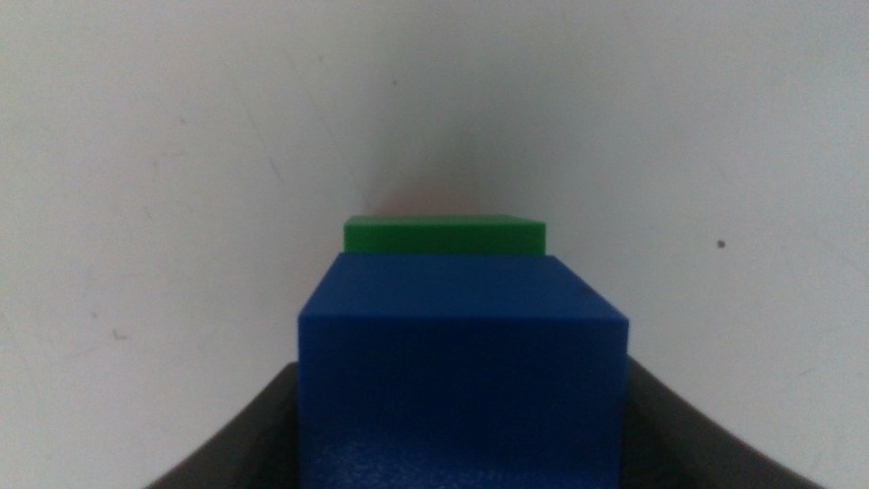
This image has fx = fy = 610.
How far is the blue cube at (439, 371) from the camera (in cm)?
10.5
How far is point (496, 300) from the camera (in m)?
0.13
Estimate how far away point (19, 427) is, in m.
0.25
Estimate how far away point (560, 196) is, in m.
0.25
